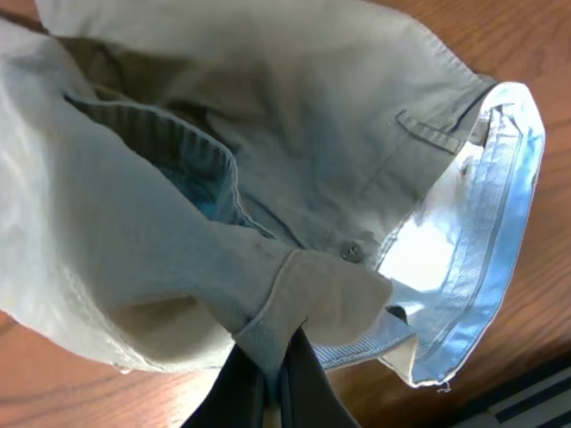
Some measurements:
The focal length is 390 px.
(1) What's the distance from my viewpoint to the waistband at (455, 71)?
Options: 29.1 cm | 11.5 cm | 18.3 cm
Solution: 29.1 cm
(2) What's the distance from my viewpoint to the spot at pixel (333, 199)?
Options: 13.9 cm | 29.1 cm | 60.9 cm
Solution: 29.1 cm
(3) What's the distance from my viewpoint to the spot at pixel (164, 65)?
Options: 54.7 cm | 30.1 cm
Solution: 30.1 cm
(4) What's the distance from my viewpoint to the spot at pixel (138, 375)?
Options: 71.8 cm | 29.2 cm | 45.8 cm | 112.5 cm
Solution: 29.2 cm
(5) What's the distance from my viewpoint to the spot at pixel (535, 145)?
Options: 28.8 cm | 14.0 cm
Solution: 28.8 cm
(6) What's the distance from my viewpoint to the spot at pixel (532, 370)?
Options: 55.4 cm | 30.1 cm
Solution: 30.1 cm
